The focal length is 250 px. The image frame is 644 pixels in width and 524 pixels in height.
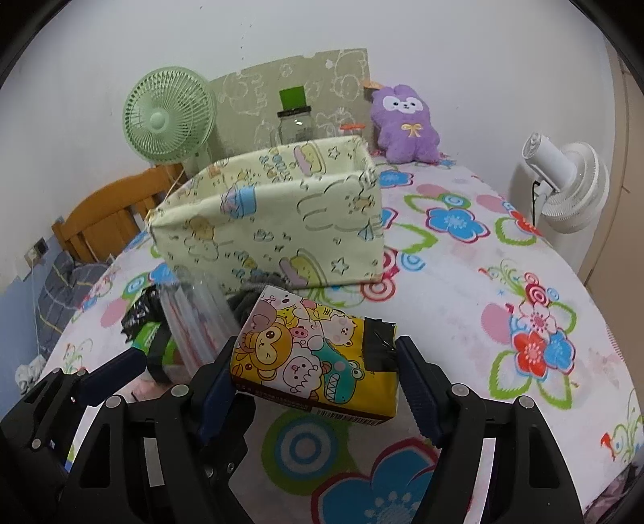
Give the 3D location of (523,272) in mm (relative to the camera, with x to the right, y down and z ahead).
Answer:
(197, -4, 181)

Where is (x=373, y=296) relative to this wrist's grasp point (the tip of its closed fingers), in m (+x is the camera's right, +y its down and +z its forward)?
(0.042, -0.020, 0.068)

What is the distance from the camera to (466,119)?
478 millimetres

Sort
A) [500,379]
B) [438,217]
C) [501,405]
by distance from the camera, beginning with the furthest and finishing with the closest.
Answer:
1. [438,217]
2. [500,379]
3. [501,405]

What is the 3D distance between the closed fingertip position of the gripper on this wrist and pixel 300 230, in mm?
83

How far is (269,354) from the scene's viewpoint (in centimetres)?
9.7

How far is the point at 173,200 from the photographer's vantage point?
20.7cm

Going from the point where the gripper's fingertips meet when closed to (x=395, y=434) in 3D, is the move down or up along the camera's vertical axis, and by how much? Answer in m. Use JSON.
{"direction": "down", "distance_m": 0.052}

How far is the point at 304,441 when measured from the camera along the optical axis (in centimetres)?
12.0

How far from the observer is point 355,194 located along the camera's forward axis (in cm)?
15.2

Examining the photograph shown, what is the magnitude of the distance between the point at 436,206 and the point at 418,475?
30.0 cm

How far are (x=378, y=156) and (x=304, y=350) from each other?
52.4 cm

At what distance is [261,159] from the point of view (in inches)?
10.81

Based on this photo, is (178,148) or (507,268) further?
(178,148)

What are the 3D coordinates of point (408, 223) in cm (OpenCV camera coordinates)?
(10.2, -6.0, 27.1)

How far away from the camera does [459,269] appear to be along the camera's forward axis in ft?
0.66

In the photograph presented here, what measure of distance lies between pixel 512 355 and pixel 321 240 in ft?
0.54

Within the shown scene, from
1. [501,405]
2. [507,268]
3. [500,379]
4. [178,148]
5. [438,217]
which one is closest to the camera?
[501,405]

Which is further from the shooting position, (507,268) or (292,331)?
(507,268)

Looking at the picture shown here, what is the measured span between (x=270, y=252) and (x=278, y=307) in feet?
0.28

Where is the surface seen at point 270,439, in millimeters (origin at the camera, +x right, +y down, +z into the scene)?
(-29, 97, 123)

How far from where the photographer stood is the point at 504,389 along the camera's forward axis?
114 mm

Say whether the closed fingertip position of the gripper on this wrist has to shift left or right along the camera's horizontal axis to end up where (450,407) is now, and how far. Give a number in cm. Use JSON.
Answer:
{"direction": "right", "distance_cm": 4.2}

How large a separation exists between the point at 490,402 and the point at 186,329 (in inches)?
6.57

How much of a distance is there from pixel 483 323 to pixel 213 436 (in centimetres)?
18.3

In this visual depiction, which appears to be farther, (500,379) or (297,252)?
(297,252)

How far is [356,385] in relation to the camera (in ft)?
0.30
